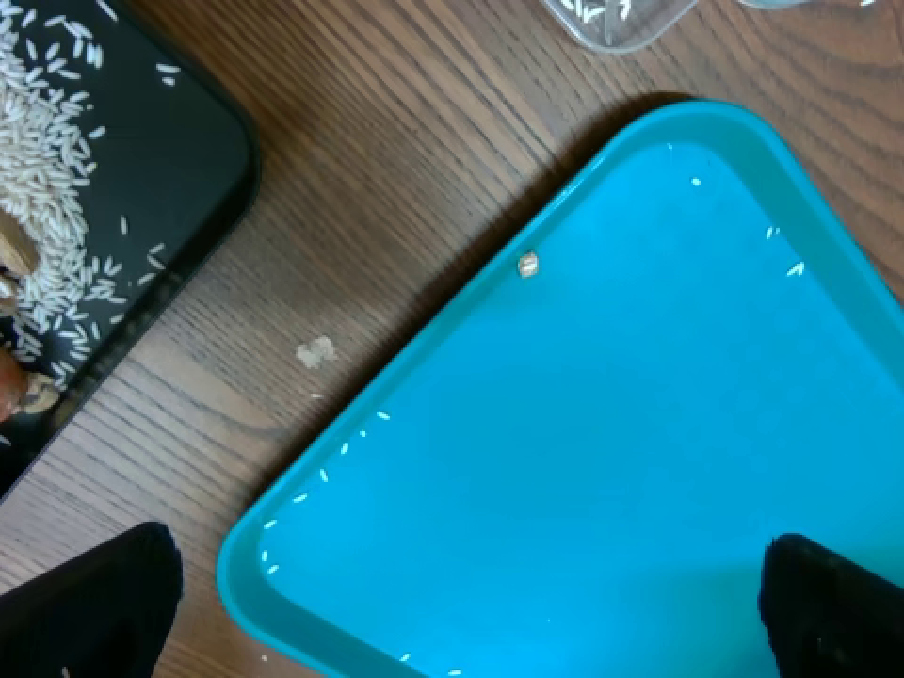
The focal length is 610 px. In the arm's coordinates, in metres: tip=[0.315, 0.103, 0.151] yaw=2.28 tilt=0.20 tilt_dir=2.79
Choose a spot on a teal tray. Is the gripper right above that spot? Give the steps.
Teal tray: pixel (669, 402)
Spot straight below the gripper: (401, 286)
Offset right in the image ≈ 0.120 m
Offset up in the image ≈ -0.058 m
Image right, in the arm's axes = (cos(yaw), sin(yaw)) = (cos(2.28), sin(2.28)) = (-0.651, 0.759)
Image up, in the arm's axes = (-sin(yaw), cos(yaw)) = (-0.759, -0.651)
Move = offset right * image right + offset up * image up = 0.120 * (-0.651, 0.759) + (-0.058) * (-0.759, -0.651) = (-0.034, 0.129) m
Goal = tip + move = (0.315, 0.103) + (-0.034, 0.129) = (0.281, 0.232) m
Distance to move = sqrt((-0.034)^2 + 0.129^2) = 0.133 m
Lined up (within 0.02 m)? 0.133 >= 0.02, so no
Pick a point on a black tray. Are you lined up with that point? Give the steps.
Black tray: pixel (176, 177)
Spot straight below the gripper: (401, 286)
Offset right in the image ≈ -0.076 m
Offset up in the image ≈ 0.043 m
Image right, in the arm's axes = (cos(yaw), sin(yaw)) = (cos(2.28), sin(2.28)) = (-0.651, 0.759)
Image up, in the arm's axes = (-sin(yaw), cos(yaw)) = (-0.759, -0.651)
Move = offset right * image right + offset up * image up = -0.076 * (-0.651, 0.759) + 0.043 * (-0.759, -0.651) = (0.017, -0.086) m
Goal = tip + move = (0.315, 0.103) + (0.017, -0.086) = (0.332, 0.017) m
Distance to move = sqrt(0.017^2 + (-0.086)^2) = 0.088 m
Lined up (within 0.02 m)? 0.088 >= 0.02, so no
